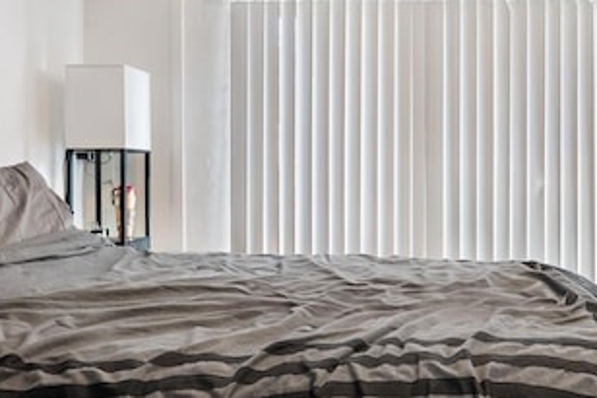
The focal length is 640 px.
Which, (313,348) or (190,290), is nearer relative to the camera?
(313,348)

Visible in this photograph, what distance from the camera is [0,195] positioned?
235cm

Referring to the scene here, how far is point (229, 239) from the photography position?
375 centimetres

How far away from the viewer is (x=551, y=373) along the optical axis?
1.01m

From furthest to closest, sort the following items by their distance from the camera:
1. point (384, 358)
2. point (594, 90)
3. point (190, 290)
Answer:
point (594, 90) > point (190, 290) > point (384, 358)

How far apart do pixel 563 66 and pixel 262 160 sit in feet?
5.71

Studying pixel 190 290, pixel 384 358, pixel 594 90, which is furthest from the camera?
pixel 594 90

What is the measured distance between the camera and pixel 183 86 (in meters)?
3.72

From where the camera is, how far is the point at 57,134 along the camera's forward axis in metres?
3.58

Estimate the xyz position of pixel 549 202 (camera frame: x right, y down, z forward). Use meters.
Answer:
(1.37, 0.02, 3.34)

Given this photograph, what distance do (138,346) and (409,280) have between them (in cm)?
90

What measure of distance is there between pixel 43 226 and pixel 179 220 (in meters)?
1.32

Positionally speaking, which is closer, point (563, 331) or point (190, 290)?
point (563, 331)

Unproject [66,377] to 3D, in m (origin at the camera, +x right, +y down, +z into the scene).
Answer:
(-0.37, 0.29, 1.13)

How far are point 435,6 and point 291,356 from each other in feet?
9.06

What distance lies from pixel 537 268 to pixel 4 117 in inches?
95.5

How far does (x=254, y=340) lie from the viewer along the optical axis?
128 cm

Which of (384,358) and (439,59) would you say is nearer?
(384,358)

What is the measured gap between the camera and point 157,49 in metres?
3.74

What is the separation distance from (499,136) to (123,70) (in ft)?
6.40

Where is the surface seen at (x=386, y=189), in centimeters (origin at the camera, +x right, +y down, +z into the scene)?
(50, -5, 354)

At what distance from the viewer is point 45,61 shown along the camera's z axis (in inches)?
135

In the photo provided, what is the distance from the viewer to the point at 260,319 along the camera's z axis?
1502 mm
